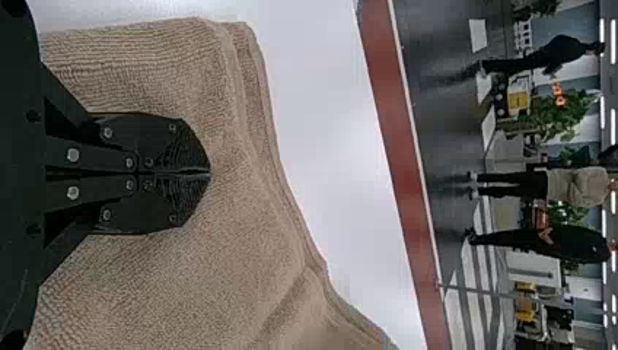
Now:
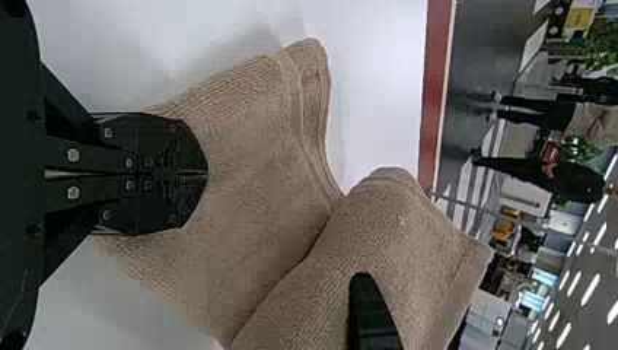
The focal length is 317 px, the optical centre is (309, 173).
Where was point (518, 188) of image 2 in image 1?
[523, 260]
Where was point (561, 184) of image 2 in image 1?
[564, 248]
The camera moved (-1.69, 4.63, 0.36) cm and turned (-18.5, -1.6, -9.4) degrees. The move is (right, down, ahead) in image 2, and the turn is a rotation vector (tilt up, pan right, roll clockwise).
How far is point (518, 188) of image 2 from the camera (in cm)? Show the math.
In image 1: (523, 260)
Lens distortion: small
With the camera's turn undone = (523, 260) rotated by (18.5, 1.6, 9.4) degrees = (516, 190)
Parallax in x = 516 - 518 = -2 px, too small to triangulate
Depth by eye ≈ 669.3 cm
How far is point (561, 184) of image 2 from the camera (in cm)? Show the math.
In image 1: (564, 248)
Lens distortion: small
With the camera's turn undone = (564, 248) rotated by (18.5, 1.6, 9.4) degrees = (560, 186)
Parallax in y = 186 - 184 = 2 px, too small to triangulate
Depth by eye ≈ 401.4 cm
